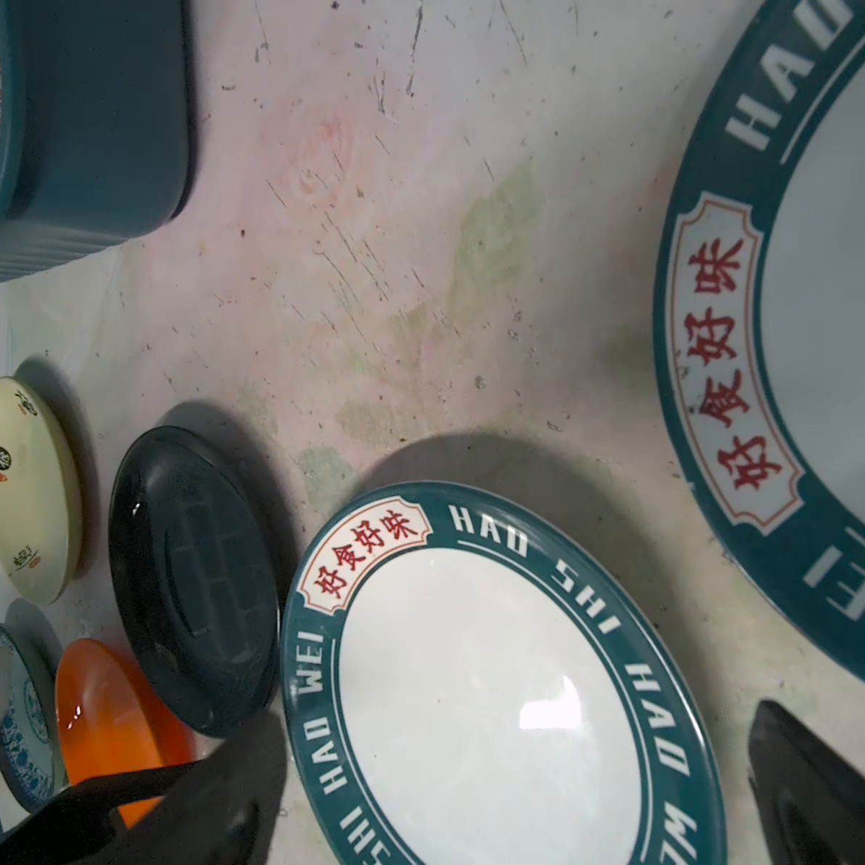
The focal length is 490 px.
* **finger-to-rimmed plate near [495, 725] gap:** 10.1 centimetres
